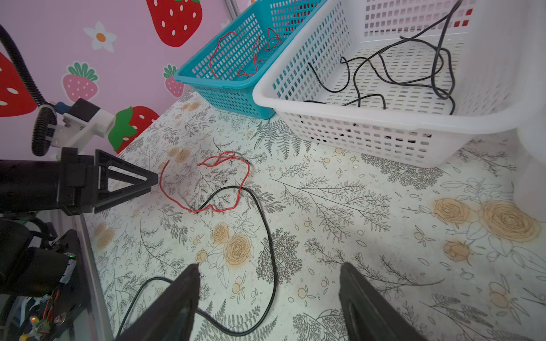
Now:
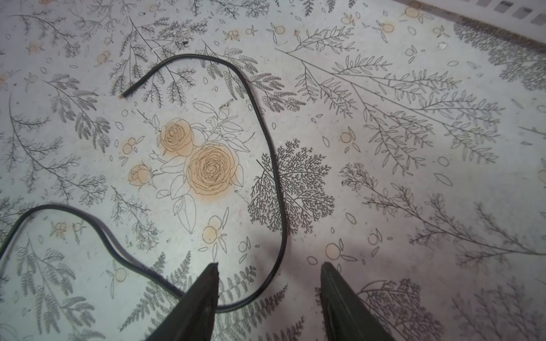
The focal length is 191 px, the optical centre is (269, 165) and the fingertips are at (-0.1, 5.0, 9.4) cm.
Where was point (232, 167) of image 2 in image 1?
[248, 247]
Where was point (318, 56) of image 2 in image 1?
[291, 180]
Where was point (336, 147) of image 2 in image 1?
[302, 230]
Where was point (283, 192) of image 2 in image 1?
[275, 259]
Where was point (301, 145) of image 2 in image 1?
[283, 230]
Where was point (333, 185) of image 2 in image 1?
[301, 252]
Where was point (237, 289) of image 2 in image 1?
[250, 321]
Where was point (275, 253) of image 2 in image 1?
[270, 296]
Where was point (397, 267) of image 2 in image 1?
[338, 300]
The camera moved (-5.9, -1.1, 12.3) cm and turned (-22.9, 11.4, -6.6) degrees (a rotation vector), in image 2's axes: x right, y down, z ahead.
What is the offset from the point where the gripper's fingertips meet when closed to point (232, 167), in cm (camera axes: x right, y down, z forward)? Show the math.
In image 1: (248, 247)
Lens distortion: small
Corrected for the turn = (248, 247) rotated by (22.9, -11.4, 6.6) degrees = (206, 163)
Disparity in x = 206 - 232 = -26 px
Pixels from centre = 206 - 269 = -63 px
Depth = (focal length * move right - pixels from centre * move ahead) / disparity = (191 * (-5.9) - (-63) * 12.3) / (-26) = (-1126.9 - (-774.9)) / (-26) = -352 / (-26) = 13.5 cm
Right of the camera = (x - centre x) * depth / focal length = (232 - 269) * 13.5 / 191 = -2.6 cm
Down from the camera = (y - centre y) * depth / focal length = (167 - 165) * 13.5 / 191 = 0.1 cm
From the fingertips = (right, down, depth) - fingertips = (-2.6, 0.1, 13.5) - (-0.1, 5.0, 9.4) = (-2.5, -4.9, 4.1) cm
Between the fingers? no
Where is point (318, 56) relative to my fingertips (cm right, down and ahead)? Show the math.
In image 1: (291, 180)
Lens distortion: small
Corrected for the turn = (291, 180) rotated by (22.9, -11.4, 6.6) degrees = (255, 102)
Disparity in x = 255 - 318 = -63 px
Pixels from centre = 255 - 269 = -14 px
Depth = (focal length * move right - pixels from centre * move ahead) / disparity = (191 * (-5.9) - (-14) * 12.3) / (-63) = (-1126.9 - (-172.2)) / (-63) = -954.7 / (-63) = 15.2 cm
Right of the camera ≈ 3.8 cm
Down from the camera ≈ -8.1 cm
From the fingertips = (right, down, depth) - fingertips = (3.8, -8.1, 15.2) - (-0.1, 5.0, 9.4) = (3.9, -13.1, 5.8) cm
Between the fingers? no
